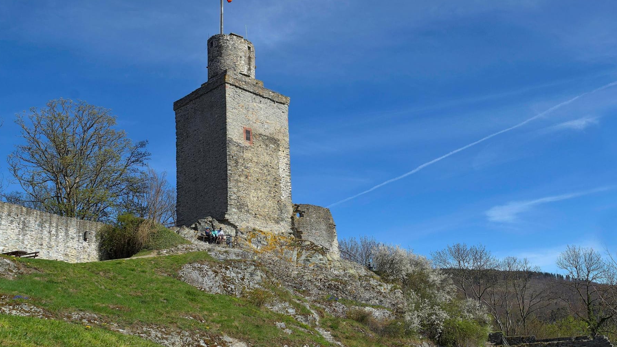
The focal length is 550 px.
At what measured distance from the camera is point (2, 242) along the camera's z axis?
2100 centimetres

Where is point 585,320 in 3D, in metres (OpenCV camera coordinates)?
(17.00, 8.99, 33.67)

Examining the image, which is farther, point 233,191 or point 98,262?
point 233,191

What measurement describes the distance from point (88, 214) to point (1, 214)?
35.7ft

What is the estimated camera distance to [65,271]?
18.5 meters

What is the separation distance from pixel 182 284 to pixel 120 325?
5720 mm

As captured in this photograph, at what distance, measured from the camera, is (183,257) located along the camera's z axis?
23.8 m

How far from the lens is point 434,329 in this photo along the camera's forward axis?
27.7 metres

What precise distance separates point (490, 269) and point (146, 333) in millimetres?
36832

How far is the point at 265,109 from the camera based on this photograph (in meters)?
33.9

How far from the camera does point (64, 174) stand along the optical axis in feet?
105

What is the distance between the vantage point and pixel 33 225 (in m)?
22.4

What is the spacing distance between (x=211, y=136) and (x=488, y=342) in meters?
19.5

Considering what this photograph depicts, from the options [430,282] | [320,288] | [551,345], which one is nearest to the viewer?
[551,345]

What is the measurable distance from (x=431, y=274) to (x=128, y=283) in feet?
73.4

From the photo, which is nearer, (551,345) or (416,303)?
(551,345)

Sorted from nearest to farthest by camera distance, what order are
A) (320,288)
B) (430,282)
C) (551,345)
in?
(551,345), (320,288), (430,282)

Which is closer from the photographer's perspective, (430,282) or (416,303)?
(416,303)

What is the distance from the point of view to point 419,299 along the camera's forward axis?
2944 centimetres

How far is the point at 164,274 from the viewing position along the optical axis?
21.6m

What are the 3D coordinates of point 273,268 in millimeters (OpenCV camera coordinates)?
(-1790, 4804, 27553)

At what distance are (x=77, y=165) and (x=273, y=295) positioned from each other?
16.6 meters

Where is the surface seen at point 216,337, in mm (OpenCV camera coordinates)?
(-2850, 5058, 16854)
